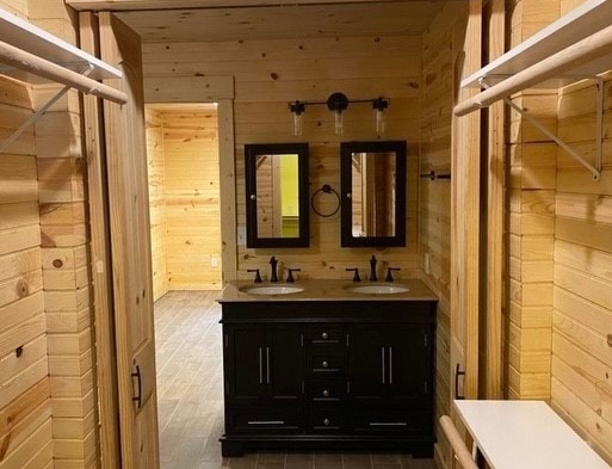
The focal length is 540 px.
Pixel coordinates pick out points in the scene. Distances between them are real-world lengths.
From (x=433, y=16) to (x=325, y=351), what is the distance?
6.60ft

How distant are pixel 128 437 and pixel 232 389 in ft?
4.48

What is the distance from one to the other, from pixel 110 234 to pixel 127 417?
0.62 meters

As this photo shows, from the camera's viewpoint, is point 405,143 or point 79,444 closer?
point 79,444

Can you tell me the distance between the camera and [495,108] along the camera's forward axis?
1738 millimetres

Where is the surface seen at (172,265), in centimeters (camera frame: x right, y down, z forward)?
(-171, 40, 677)

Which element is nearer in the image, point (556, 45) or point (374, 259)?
point (556, 45)

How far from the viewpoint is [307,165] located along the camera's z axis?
355 centimetres

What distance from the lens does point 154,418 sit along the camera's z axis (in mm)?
2104

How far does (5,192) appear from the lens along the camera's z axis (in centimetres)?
146

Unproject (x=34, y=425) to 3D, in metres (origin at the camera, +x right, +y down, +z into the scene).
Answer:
(-0.83, 0.58, 1.59)

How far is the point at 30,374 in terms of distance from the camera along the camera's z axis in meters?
1.59

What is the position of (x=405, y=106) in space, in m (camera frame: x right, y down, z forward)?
(0.65, -0.84, 3.56)

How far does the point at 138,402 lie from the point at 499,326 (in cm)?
126

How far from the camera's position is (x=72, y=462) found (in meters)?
1.71

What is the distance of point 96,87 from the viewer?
4.51 feet

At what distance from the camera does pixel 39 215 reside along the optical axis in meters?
1.65

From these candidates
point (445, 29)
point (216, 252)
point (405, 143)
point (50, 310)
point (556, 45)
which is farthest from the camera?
point (216, 252)

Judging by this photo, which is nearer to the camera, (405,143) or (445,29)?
(445,29)

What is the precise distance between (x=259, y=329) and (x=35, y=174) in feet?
5.68

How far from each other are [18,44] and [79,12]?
0.53 metres

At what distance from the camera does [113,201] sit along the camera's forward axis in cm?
173

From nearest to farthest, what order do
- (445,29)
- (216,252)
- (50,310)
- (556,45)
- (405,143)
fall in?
(556,45) → (50,310) → (445,29) → (405,143) → (216,252)
